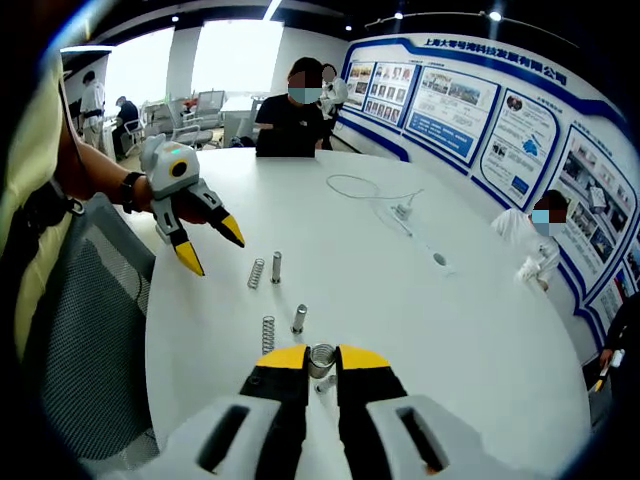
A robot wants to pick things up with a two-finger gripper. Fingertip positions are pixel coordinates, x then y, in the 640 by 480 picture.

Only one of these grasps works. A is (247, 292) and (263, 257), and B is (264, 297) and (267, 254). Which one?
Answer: A

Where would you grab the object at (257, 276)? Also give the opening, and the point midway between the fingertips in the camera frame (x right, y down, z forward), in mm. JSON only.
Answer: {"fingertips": [[254, 296], [258, 254]], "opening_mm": 87, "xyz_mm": [-106, 42, 319]}

